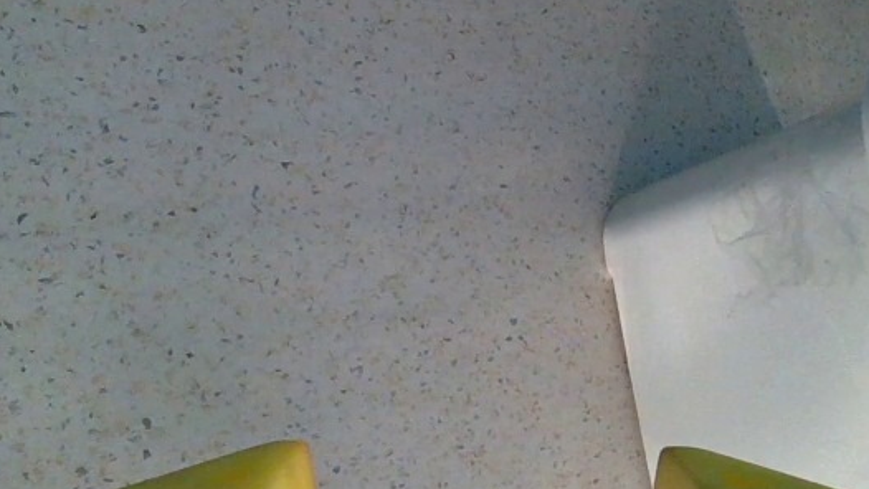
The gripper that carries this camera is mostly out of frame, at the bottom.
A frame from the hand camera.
Q: Say whether the white translucent plastic bin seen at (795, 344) is left of the gripper.
A: No
Q: How far ahead along the tool axis is the white translucent plastic bin from the TCP?
A: 133 mm
